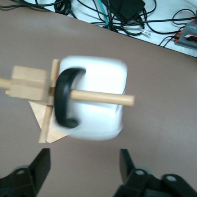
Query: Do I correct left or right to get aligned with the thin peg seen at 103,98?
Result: right
